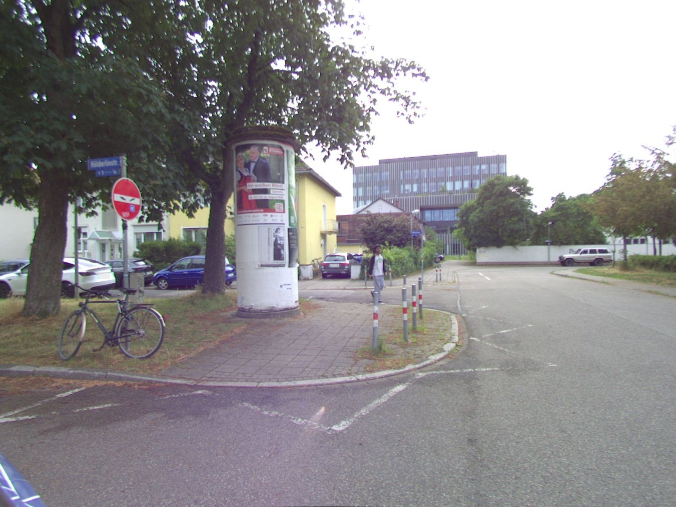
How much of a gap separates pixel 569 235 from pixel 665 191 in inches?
1203

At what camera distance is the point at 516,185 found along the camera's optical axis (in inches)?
1810

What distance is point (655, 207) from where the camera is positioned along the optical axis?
58.3 ft

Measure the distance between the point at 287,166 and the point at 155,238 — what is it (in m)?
24.2

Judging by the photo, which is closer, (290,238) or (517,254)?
(290,238)

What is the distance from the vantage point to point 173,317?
8.75m

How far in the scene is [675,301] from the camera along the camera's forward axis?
12795mm

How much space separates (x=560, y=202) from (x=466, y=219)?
36.1 ft

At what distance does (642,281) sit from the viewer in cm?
2046

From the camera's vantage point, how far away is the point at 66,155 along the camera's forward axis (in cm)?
686

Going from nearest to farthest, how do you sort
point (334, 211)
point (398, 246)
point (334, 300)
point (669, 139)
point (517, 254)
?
point (334, 300) → point (669, 139) → point (398, 246) → point (334, 211) → point (517, 254)

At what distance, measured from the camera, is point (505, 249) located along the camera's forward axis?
160ft

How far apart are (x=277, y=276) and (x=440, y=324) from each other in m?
3.52

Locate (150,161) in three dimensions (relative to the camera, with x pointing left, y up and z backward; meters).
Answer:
(3.36, 1.60, -7.49)

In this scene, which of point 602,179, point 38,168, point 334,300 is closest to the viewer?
point 38,168

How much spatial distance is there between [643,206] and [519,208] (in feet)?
93.0

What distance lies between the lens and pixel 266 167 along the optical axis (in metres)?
8.89

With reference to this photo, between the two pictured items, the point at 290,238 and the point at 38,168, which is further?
the point at 290,238

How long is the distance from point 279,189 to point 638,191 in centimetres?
1628

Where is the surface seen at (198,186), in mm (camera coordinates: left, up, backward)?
(3965, 1830, -11869)

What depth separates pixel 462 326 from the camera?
28.9ft

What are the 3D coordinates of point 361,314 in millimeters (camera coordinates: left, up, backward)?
(-534, -1400, -9856)

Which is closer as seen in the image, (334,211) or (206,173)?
(206,173)
